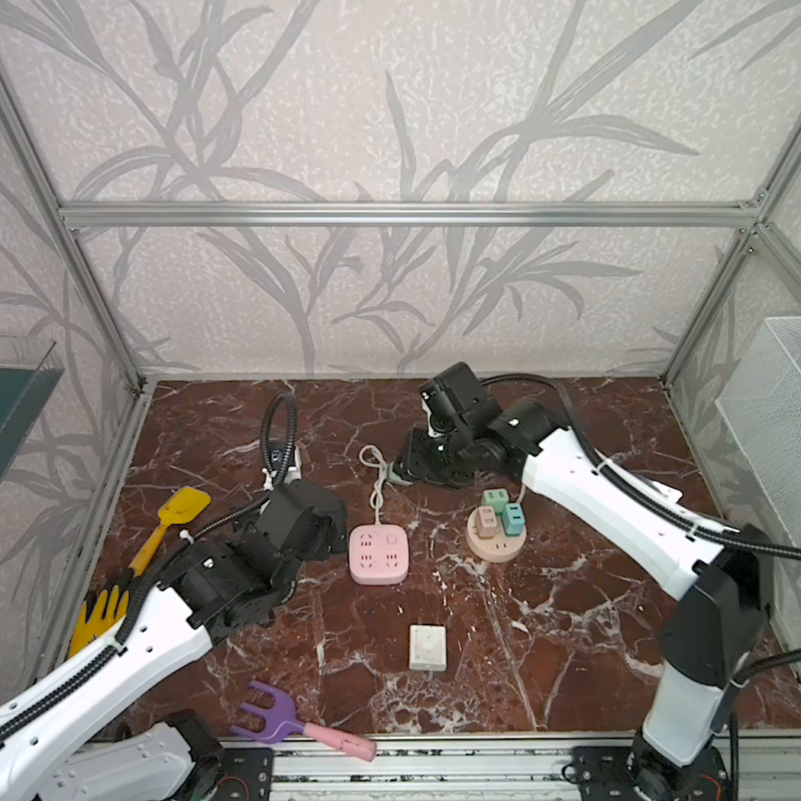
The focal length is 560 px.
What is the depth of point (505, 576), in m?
0.949
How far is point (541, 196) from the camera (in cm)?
97.1
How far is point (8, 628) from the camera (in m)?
0.869
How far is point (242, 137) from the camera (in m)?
0.890
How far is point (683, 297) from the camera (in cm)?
113.4
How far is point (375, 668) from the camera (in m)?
0.851
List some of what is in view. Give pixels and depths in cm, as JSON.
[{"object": "purple pink garden fork", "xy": [281, 725], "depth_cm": 78.0}, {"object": "aluminium base rail", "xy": [774, 781], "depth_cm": 76.7}, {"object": "aluminium frame", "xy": [74, 217], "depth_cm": 95.7}, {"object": "yellow toy shovel", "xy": [176, 508], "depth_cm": 101.5}, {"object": "white USB charger plug", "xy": [427, 646], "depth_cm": 84.4}]
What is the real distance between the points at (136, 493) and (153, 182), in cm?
55.2
